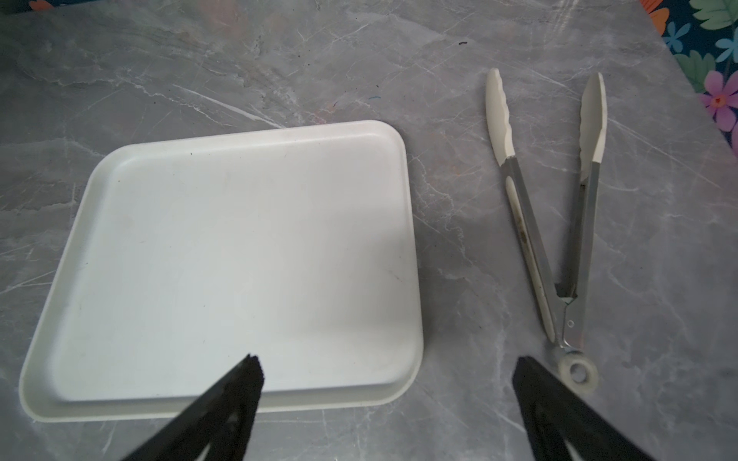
the tray located at <240, 247> z distance from camera:
23 cm
pixel <654, 82> range from camera:
26 cm
Euclidean pixel <145, 42>–the tray located at <240, 247>:
31 cm
farther target (pixel <145, 42>, pixel <447, 310>):
pixel <145, 42>
depth to pixel <607, 388>:
18 cm
